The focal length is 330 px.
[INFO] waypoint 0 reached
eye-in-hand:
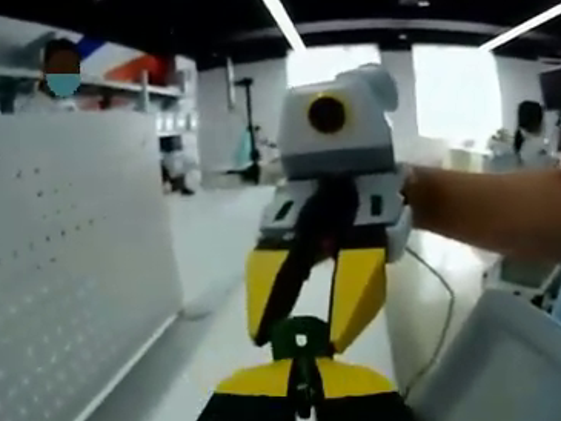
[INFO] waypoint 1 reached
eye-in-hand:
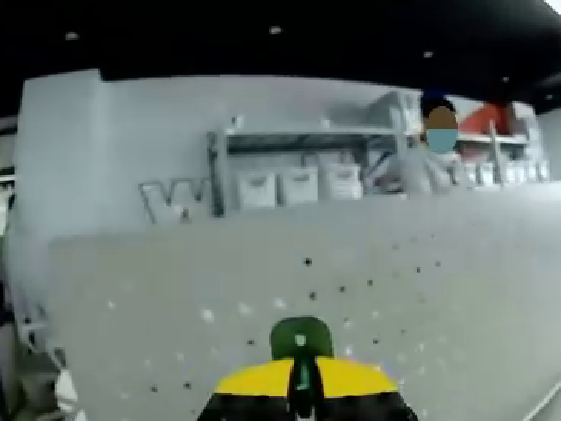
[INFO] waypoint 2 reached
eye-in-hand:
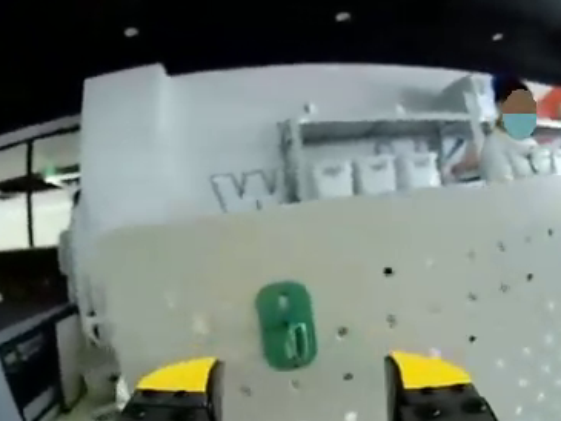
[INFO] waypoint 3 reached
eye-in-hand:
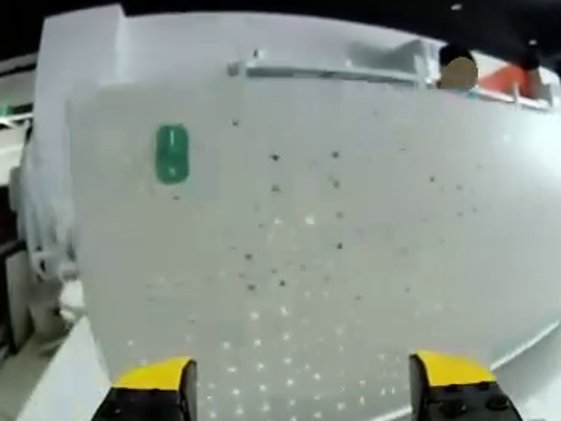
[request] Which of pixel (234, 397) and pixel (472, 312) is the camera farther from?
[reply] Pixel (472, 312).
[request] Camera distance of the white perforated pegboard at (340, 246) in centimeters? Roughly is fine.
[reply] Approx. 27 cm.
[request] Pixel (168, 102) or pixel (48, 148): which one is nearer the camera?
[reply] Pixel (168, 102).
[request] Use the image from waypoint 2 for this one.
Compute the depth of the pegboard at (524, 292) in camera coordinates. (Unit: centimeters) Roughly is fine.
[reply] Approx. 16 cm.
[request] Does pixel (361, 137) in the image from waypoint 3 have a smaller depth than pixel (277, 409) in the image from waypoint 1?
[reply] No.
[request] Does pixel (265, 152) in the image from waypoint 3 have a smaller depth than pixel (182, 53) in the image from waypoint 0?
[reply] Yes.
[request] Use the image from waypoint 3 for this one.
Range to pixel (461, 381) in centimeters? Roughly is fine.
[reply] Approx. 8 cm.
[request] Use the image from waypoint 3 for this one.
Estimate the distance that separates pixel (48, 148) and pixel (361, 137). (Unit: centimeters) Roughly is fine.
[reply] Approx. 255 cm.
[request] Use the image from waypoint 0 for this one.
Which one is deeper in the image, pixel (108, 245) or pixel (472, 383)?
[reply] Pixel (108, 245).
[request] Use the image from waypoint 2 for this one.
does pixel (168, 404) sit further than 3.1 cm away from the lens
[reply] Yes.
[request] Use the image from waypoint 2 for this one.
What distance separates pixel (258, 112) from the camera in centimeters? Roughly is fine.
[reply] Approx. 264 cm.
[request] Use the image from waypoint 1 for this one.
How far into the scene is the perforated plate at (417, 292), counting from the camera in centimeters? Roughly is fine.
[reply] Approx. 27 cm.
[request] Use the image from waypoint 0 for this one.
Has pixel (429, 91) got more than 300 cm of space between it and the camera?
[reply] Yes.
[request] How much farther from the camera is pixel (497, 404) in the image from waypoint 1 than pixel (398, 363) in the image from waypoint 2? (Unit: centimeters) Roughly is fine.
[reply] 20 cm.
